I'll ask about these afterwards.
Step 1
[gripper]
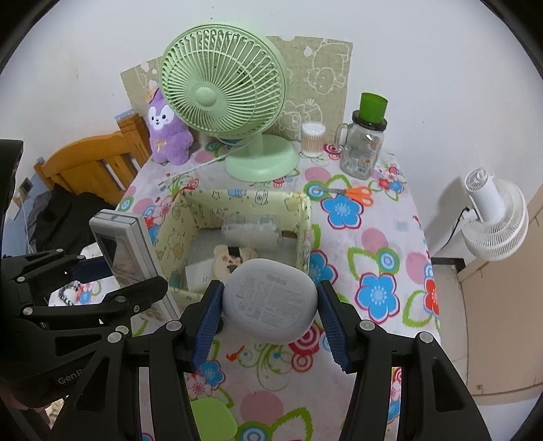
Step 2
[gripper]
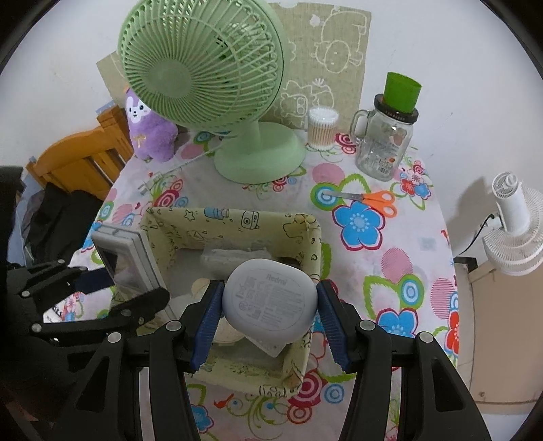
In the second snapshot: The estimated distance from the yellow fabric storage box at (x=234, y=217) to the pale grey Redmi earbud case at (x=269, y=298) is 0.11 meters.
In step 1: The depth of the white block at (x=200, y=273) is 0.28 meters.
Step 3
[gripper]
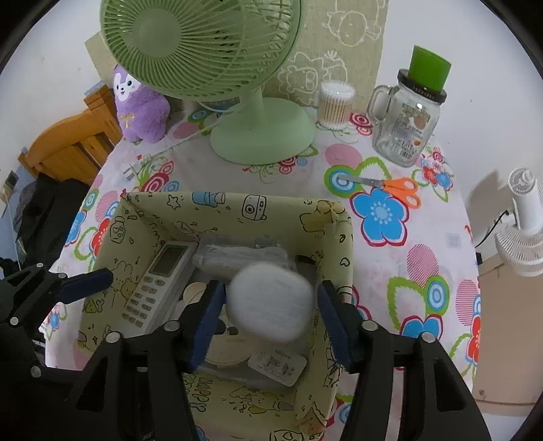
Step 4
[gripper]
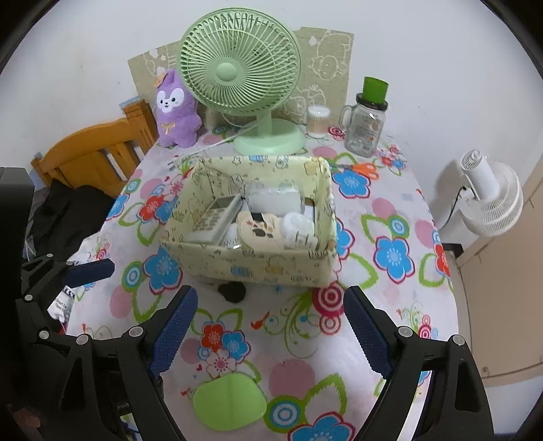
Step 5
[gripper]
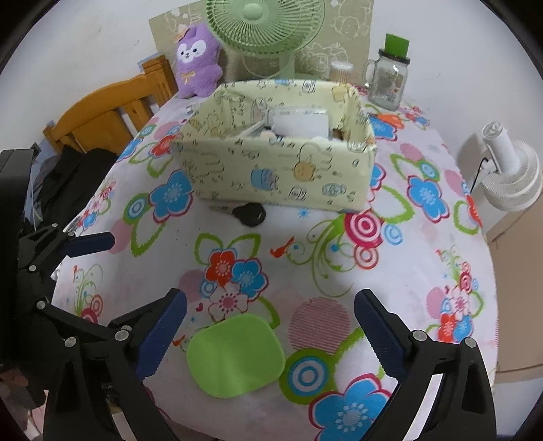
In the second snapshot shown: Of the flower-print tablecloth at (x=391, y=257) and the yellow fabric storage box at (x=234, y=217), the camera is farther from the flower-print tablecloth.
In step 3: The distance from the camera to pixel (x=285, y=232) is 0.16 meters.
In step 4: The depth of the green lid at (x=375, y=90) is 0.30 meters.
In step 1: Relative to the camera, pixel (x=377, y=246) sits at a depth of 0.33 meters.
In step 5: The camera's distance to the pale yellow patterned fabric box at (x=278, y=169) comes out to 0.19 meters.
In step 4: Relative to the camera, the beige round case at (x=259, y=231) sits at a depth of 0.29 meters.
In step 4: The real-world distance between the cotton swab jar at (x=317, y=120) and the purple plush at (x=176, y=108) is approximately 0.34 meters.
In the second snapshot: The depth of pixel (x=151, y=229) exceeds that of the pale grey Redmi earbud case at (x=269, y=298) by 0.12 meters.
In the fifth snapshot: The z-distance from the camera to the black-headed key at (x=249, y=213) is 0.24 meters.
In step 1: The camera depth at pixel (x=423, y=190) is 0.58 meters.
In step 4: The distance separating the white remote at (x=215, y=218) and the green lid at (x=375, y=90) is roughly 0.38 meters.
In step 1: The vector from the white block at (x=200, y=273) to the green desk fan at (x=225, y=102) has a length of 0.25 meters.
